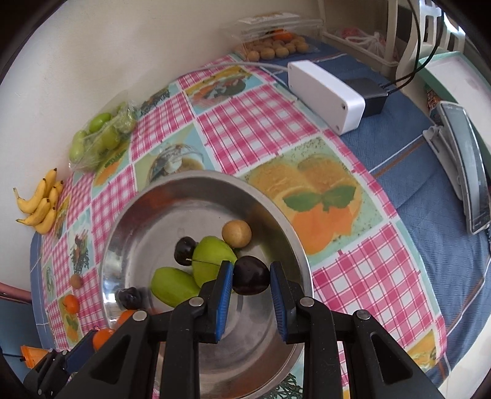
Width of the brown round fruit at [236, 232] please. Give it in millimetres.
25 mm
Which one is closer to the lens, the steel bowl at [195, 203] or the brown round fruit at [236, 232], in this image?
The brown round fruit
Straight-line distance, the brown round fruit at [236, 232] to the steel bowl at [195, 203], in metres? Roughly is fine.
0.07 m
